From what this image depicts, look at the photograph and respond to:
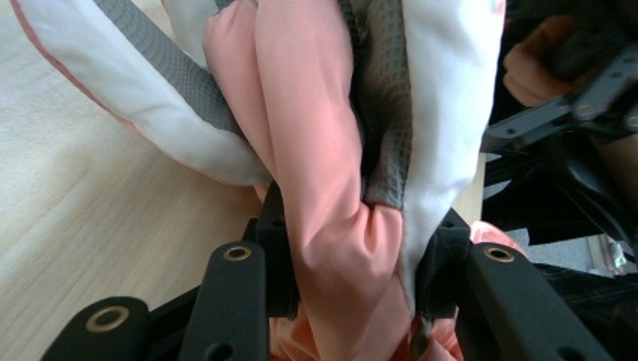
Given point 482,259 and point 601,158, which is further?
point 601,158

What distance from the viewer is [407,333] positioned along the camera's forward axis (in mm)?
81

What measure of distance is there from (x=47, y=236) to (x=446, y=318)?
0.123 meters

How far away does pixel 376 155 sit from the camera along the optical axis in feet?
0.261

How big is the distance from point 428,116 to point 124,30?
0.208 feet

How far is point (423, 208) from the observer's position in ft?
0.232

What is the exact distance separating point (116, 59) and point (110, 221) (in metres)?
0.073

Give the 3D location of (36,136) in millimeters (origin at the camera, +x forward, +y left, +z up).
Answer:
(110, 96, 15)

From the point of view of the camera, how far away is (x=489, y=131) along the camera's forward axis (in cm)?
14.9

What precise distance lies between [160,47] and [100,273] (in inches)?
3.19

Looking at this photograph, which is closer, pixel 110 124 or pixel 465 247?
pixel 465 247

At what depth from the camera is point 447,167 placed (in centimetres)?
6.7

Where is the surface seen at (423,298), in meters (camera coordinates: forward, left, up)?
(0.079, -0.025, -0.029)

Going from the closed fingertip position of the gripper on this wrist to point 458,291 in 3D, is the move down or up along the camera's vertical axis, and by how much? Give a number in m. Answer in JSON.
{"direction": "down", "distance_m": 0.019}

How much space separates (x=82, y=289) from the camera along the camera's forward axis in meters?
0.106

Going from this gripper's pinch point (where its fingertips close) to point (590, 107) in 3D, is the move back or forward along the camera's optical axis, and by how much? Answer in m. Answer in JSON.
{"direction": "forward", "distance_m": 0.035}

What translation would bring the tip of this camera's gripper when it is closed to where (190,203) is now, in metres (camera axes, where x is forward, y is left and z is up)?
(0.021, 0.063, -0.002)

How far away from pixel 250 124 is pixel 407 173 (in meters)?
0.037

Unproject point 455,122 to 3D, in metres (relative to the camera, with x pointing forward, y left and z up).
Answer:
(0.063, -0.026, 0.011)

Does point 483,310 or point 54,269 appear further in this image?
point 54,269

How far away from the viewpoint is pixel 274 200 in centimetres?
8.8

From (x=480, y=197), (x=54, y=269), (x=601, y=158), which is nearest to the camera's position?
(x=54, y=269)

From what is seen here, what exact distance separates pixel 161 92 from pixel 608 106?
0.609 ft

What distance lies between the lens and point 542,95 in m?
0.201

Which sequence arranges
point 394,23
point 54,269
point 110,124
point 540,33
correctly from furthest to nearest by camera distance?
point 540,33 → point 110,124 → point 54,269 → point 394,23

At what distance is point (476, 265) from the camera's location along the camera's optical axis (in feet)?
0.226

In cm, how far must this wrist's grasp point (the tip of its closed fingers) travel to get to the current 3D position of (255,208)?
5.4
